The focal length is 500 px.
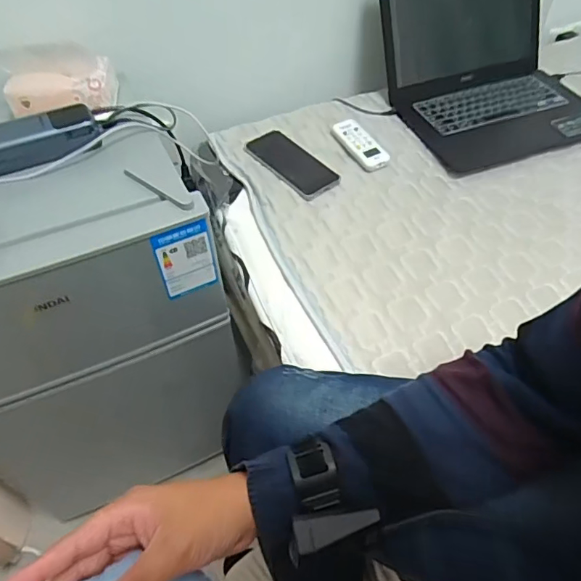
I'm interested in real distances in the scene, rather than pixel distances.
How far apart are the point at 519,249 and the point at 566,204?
0.486ft

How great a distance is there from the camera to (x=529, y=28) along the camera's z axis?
1104mm

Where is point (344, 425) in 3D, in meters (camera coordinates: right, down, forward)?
(0.047, 0.115, 0.425)

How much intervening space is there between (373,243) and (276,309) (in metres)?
0.186

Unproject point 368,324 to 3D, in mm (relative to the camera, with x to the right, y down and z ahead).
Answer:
(105, 46, 663)

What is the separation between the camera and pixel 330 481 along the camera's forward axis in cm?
39.8

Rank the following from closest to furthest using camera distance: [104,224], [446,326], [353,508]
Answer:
[353,508] < [104,224] < [446,326]

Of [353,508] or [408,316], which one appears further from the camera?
[408,316]

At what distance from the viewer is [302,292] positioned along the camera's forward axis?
69.9 cm

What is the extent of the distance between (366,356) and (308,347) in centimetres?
7.5

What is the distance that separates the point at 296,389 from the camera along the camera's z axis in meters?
0.509

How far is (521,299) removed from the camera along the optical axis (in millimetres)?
687

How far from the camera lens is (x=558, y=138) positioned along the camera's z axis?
2.921 ft

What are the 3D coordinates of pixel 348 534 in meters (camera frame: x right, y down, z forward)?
(0.043, 0.179, 0.366)

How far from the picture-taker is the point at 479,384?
40.4 cm

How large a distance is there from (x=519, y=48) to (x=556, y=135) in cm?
37.4

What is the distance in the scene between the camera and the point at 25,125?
628mm

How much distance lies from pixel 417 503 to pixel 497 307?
36.5 cm

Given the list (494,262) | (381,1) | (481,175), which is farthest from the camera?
(381,1)

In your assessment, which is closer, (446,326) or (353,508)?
(353,508)

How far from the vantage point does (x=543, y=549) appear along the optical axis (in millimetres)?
404

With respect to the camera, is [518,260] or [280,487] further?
[518,260]

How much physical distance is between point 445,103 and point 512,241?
0.357m
